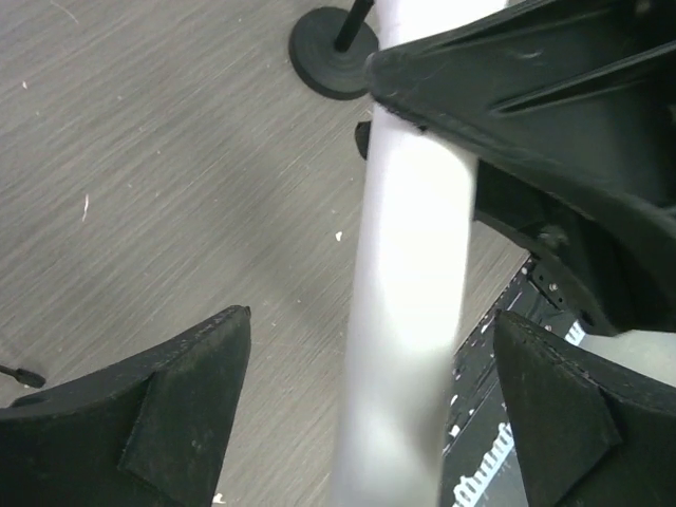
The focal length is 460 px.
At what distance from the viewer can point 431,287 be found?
0.397ft

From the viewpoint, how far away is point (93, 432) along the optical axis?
0.068m

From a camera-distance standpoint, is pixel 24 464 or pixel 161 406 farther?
pixel 161 406

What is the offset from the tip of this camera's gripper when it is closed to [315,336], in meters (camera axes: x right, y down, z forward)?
(-0.033, 0.067, 0.328)

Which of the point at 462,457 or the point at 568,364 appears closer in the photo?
the point at 568,364

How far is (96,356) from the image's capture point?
42.0cm

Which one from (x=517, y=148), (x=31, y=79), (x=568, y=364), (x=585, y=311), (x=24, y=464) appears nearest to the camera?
(x=24, y=464)

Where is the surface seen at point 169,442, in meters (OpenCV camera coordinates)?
(-0.033, 0.037, 0.092)

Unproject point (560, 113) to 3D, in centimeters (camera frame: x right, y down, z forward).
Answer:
(5.9, -3.7, 11.7)

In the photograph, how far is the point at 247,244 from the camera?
1.550 ft

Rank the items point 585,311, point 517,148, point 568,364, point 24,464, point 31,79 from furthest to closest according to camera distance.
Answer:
point 31,79 → point 585,311 → point 517,148 → point 568,364 → point 24,464

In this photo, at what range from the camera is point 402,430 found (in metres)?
0.117

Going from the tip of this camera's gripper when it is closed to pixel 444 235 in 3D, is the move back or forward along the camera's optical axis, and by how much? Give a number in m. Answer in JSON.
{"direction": "back", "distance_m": 0.027}

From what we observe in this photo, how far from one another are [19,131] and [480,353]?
20.18 inches

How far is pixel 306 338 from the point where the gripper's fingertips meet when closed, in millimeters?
335

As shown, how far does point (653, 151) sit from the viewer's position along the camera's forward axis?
115 mm

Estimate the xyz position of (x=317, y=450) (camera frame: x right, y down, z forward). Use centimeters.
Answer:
(-2.0, 19.8, 45.9)

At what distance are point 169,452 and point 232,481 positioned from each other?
389mm

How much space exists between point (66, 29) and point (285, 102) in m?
0.213

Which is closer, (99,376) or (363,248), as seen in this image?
(99,376)

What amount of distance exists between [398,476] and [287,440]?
366 millimetres

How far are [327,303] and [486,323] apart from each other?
19.6 centimetres

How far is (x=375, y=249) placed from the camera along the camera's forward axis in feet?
0.409

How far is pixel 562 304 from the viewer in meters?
0.558

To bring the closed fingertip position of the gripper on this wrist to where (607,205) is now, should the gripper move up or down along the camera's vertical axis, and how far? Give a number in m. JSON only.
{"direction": "up", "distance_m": 0.031}

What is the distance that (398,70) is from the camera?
0.394ft

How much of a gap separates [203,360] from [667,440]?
91 mm
